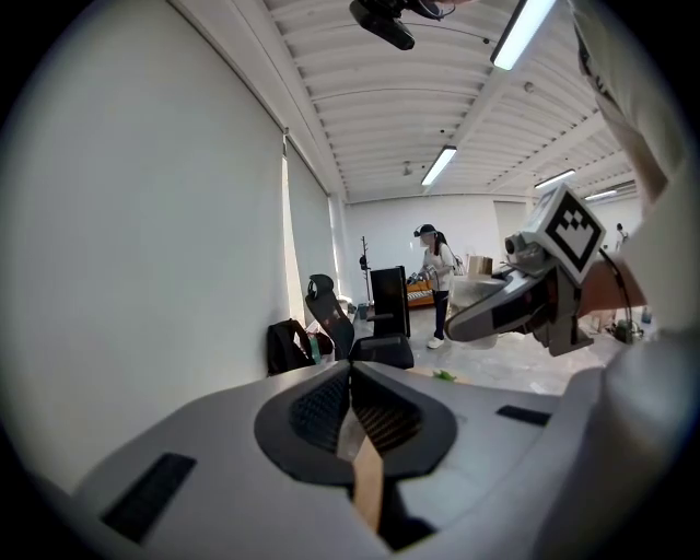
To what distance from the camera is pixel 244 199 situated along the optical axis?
2.839 ft

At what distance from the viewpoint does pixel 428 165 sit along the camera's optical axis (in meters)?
2.782

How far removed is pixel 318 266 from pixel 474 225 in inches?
171.35

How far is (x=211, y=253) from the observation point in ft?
2.077

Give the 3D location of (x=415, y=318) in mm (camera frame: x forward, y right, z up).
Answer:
(3177, 1312, -785)

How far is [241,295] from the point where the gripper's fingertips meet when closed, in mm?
944

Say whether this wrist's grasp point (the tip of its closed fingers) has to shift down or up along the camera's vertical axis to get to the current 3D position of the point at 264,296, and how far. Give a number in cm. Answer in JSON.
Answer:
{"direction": "down", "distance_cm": 6.1}

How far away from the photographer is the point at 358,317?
367.2 centimetres

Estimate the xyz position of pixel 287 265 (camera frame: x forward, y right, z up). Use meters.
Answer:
(1.419, -0.566, 0.134)

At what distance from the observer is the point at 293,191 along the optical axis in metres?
1.546

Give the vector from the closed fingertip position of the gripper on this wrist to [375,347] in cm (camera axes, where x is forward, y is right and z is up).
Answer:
(86.6, 14.9, -36.3)

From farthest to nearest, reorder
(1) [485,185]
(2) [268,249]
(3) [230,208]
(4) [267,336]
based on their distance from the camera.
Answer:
(1) [485,185] → (2) [268,249] → (4) [267,336] → (3) [230,208]

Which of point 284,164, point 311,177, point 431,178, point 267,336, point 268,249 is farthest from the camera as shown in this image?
point 431,178

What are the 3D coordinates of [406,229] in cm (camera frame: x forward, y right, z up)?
(402.4, 143.8, 131.6)

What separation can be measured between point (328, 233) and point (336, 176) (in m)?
1.112

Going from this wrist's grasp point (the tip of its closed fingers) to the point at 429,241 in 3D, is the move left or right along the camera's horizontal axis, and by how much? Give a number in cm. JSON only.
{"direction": "right", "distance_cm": 101.2}

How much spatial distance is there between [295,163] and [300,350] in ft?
6.501

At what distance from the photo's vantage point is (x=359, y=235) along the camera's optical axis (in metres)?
4.127

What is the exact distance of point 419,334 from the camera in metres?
2.485

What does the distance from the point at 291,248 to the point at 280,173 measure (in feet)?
2.425

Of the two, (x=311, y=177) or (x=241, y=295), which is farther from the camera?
(x=311, y=177)

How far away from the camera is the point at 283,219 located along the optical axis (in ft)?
4.540

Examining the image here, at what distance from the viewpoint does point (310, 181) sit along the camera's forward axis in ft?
6.948

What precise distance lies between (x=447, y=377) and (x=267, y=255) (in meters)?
1.319

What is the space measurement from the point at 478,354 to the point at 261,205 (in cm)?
268.2

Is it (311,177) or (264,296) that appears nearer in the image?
(264,296)

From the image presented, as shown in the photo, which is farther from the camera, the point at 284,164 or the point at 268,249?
the point at 284,164
